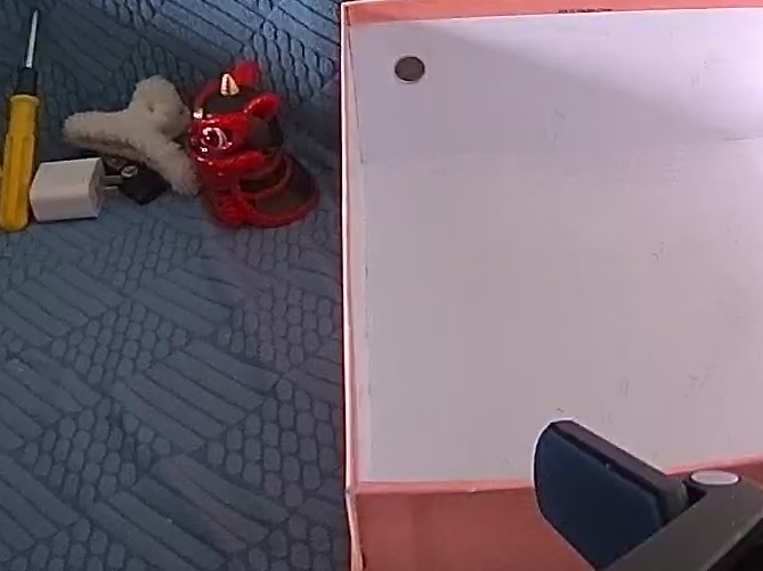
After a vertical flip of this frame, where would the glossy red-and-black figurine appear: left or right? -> left
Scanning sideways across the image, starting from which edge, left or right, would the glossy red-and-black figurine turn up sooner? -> left
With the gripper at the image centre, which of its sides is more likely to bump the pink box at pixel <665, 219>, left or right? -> right
